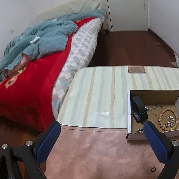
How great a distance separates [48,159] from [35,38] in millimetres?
858

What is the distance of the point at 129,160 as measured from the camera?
19.7 centimetres

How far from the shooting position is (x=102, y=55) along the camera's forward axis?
4.553ft

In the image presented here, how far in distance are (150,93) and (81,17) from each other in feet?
5.69

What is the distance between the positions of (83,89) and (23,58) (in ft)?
1.84

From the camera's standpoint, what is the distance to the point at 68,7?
5.277 feet

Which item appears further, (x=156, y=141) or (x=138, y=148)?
(x=138, y=148)

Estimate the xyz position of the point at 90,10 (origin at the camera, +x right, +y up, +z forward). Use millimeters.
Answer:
(-28, 1596, 1600)

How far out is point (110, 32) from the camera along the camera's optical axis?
200.7 cm

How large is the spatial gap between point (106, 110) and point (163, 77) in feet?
0.91

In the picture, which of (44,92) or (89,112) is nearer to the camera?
(89,112)

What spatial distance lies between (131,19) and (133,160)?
8.048 ft

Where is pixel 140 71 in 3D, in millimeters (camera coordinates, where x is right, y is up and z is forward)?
(217, 79, 389)

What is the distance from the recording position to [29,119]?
0.48m

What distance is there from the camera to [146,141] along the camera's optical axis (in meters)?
0.22

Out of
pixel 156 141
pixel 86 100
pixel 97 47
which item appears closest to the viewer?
pixel 156 141

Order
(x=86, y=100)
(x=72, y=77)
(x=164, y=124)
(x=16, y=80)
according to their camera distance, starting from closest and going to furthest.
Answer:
1. (x=164, y=124)
2. (x=86, y=100)
3. (x=72, y=77)
4. (x=16, y=80)

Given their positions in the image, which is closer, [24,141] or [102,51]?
[24,141]

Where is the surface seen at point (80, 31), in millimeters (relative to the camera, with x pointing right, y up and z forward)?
(-91, 527, 822)

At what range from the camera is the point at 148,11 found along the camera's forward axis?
1458mm

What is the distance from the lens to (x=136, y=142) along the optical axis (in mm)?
225

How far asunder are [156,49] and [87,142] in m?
1.62

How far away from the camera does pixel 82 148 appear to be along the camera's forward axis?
252 mm
